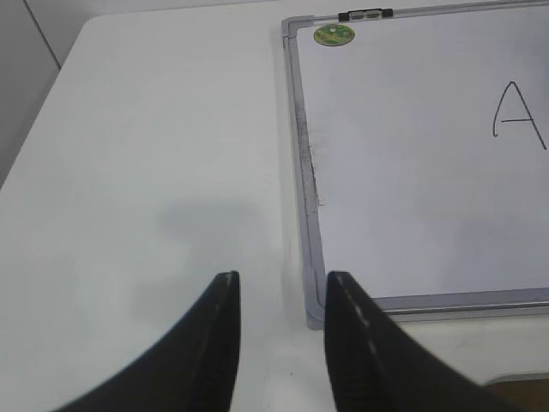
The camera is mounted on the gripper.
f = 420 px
- how far apart point (x=419, y=375) and the white table seen at (x=155, y=146)
Tell me briefly.
- Around 44.5 centimetres, point to point.
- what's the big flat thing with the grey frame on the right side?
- a whiteboard
- Depth to point (x=127, y=271), please. Tell me briefly.
- 37.8 centimetres.
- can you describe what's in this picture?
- two black gripper fingers hover over a white table with a grey-framed whiteboard on it, which has a letter a drawn on the right and a green oval object near its top left corner.
- point (x=238, y=236) further from lens than point (x=459, y=50)
Yes or no?
- No.
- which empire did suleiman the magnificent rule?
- the ottoman empire
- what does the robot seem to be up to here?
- it looks like it's writing on or wiping a whiteboard, though it's hard to tell which from one photo.
- What is the depth value of the white table seen at (x=155, y=146)? Tell me briefly.
- Estimated at 47.9 centimetres.
